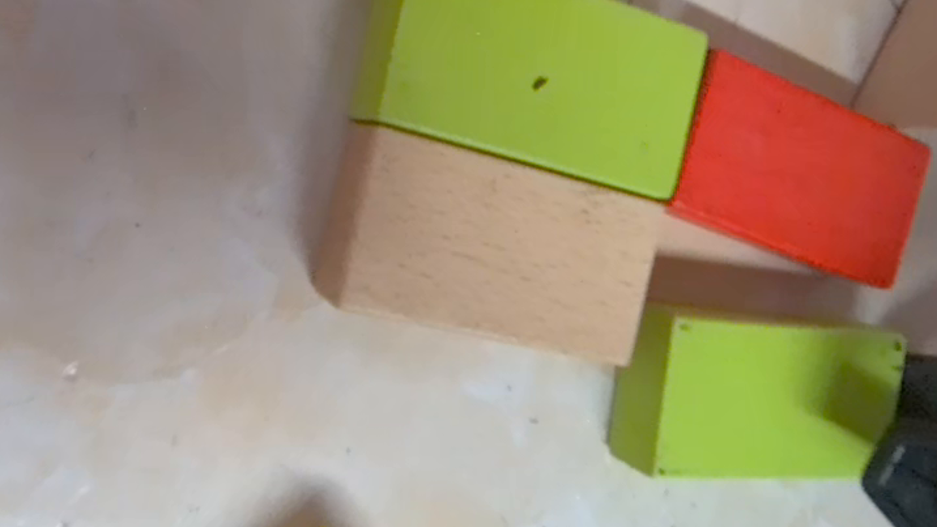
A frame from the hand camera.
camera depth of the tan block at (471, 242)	6 inches
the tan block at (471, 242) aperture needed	1 inch
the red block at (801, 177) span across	1 inch
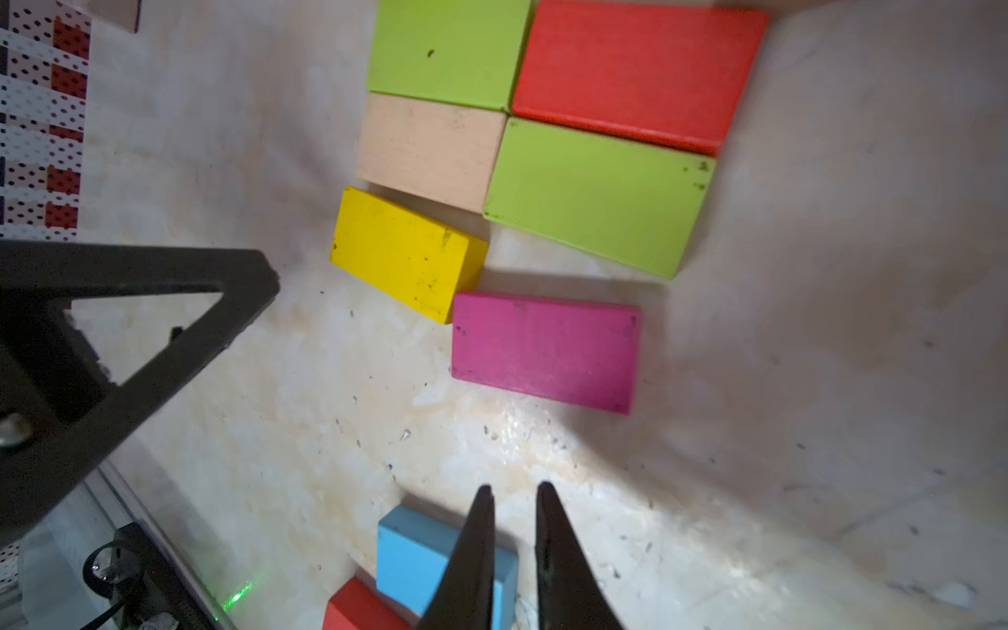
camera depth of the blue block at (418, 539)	5 inches
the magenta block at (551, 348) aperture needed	1 inch
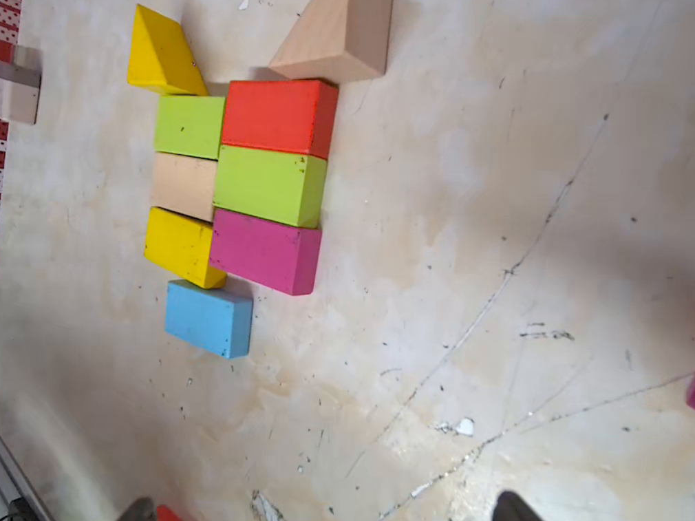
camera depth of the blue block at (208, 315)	10 inches
